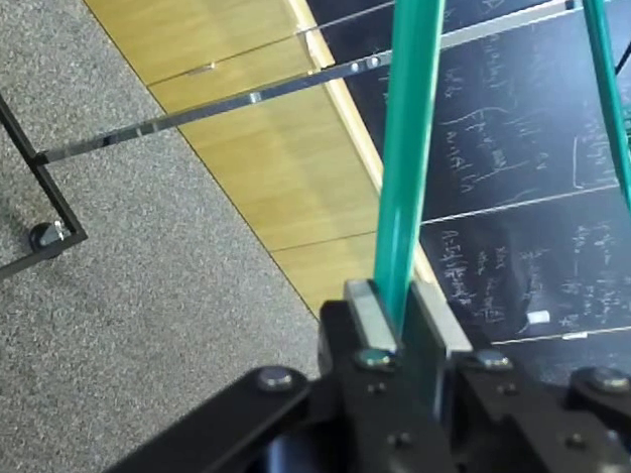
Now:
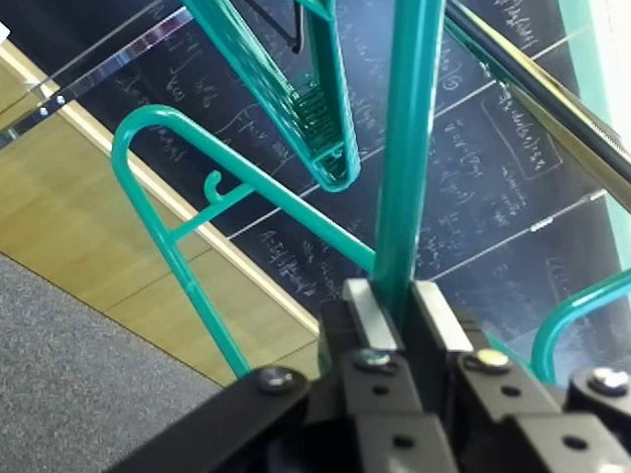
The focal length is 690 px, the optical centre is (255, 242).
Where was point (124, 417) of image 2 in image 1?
[261, 352]
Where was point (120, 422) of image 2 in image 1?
[257, 355]
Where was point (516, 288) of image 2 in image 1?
out of view
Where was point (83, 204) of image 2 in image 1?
[295, 149]
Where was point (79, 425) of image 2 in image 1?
[226, 345]
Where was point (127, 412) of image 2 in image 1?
[264, 350]
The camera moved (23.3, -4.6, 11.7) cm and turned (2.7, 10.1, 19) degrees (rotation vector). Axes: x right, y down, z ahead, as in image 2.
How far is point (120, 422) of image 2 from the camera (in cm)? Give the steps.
Match in image 1: (257, 355)
Lens distortion: small
Corrected for the turn = (257, 355) rotated by (-2.7, -10.1, -19) degrees = (179, 403)
Shift in x = 179 - 120 = 59 px
Pixels from centre = 179 - 255 = -76 px
Depth = (focal length * move right - pixels from centre * move ahead) / shift = (690 * 23.3 - (-76) * 11.7) / 59 = (16077 - (-889.2)) / 59 = 16966.2 / 59 = 287.6 cm
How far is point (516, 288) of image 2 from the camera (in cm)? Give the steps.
Match in image 1: out of view, so can't triangulate
Estimated depth ≈ 388.8 cm
